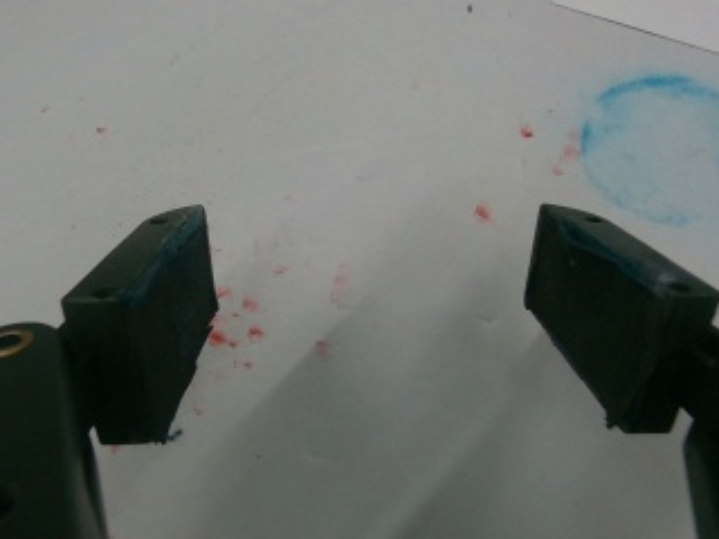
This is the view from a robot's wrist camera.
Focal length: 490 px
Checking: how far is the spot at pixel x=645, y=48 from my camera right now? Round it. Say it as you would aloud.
Fifteen centimetres.
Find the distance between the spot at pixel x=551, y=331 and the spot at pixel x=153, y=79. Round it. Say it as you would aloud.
Sixteen centimetres.
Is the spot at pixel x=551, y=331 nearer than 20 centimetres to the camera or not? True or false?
True.
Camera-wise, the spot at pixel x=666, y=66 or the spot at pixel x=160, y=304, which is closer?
The spot at pixel x=160, y=304.
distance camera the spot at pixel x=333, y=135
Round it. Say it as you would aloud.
Fifteen centimetres.
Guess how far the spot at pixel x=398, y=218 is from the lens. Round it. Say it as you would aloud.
Thirteen centimetres.
